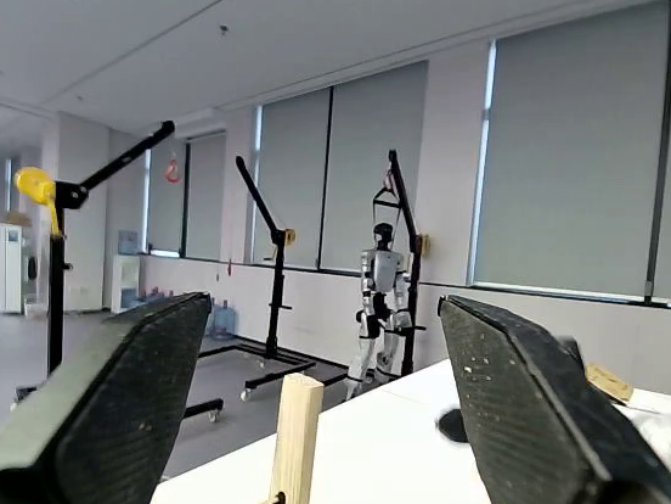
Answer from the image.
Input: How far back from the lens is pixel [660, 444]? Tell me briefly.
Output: Seen from the camera, pixel [660, 444] lies at a depth of 255 millimetres.
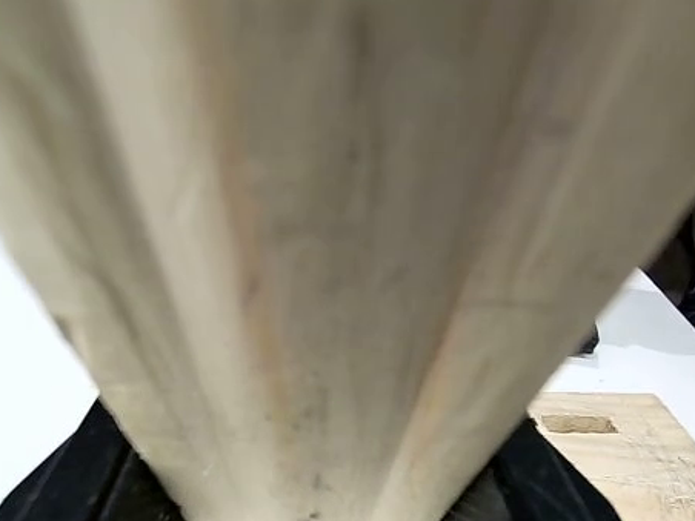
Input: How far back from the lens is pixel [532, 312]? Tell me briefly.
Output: Seen from the camera, pixel [532, 312] lies at a depth of 49 millimetres.
